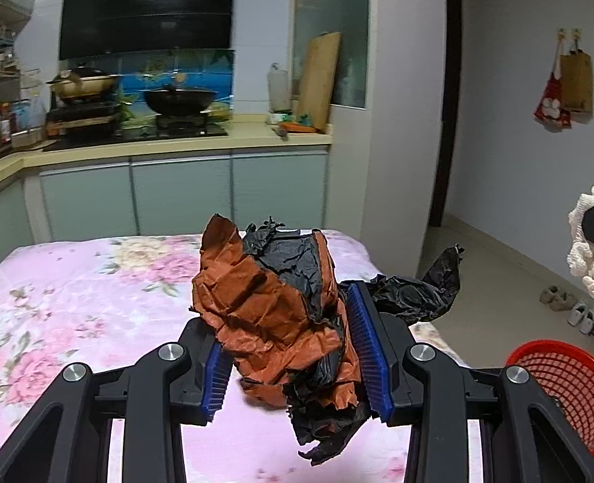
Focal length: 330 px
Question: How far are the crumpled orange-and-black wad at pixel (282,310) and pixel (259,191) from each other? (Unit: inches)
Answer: Roughly 45.4 in.

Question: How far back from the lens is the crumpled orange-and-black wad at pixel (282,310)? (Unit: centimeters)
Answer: Roughly 8.5 cm.

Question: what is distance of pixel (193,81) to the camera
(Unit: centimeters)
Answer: Roughly 142.3 cm.

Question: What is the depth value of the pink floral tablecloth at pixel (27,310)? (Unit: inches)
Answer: Roughly 12.8 in.

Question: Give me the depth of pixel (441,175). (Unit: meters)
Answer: Roughly 2.309 m.

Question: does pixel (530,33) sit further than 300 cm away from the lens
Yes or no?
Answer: No.

